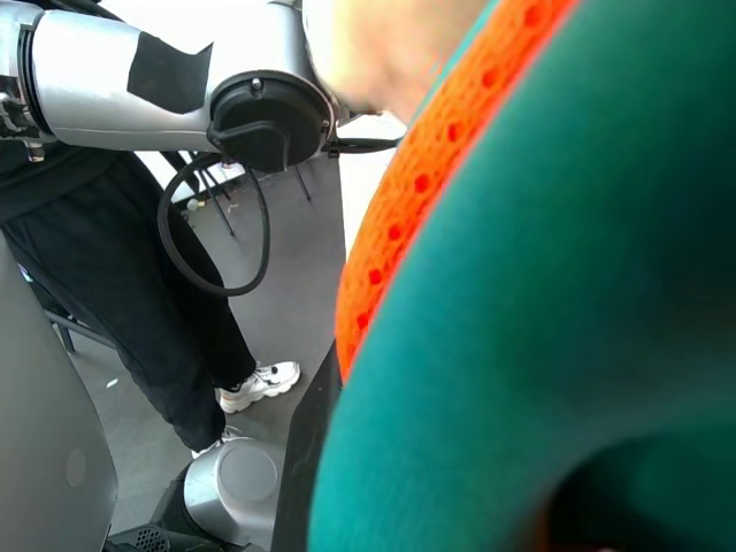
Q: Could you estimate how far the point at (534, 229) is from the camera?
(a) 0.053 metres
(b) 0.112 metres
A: a
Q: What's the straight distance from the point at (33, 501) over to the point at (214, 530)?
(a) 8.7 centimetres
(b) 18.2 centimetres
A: b
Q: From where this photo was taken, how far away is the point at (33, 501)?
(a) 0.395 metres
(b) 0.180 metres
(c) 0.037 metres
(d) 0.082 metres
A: b
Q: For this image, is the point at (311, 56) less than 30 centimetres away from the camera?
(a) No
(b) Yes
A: b
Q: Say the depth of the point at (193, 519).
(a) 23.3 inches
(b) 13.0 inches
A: b
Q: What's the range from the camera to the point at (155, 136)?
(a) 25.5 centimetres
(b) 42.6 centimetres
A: a
